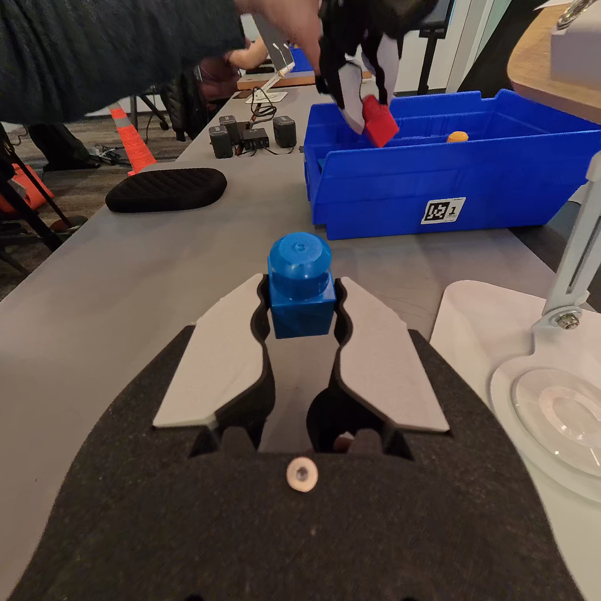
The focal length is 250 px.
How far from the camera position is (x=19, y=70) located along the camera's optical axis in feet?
0.846

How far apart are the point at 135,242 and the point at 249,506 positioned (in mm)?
378

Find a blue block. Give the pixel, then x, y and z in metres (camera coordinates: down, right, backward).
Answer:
(300,292), at (-0.003, 0.000, -0.112)

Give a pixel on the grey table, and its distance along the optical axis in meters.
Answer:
(146, 266), 0.299 meters

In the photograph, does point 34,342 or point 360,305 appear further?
point 34,342

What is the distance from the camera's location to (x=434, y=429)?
2.41 inches

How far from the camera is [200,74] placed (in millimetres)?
1594

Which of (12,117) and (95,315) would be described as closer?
(95,315)

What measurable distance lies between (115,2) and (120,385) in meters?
0.366

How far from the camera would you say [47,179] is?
8.415ft

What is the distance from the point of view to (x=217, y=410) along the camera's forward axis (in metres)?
0.064

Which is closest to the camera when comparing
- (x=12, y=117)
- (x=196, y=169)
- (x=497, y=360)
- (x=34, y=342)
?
(x=497, y=360)

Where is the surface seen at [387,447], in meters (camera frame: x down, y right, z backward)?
(0.038, 0.022, -0.065)

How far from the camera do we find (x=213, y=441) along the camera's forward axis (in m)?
0.064

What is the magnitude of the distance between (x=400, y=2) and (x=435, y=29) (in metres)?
1.585

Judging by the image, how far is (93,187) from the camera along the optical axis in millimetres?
2356

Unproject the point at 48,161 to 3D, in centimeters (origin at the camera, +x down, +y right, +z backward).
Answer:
(-157.0, -285.5, -285.2)

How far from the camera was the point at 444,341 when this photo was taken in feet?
0.666

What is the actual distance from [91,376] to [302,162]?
0.480 meters
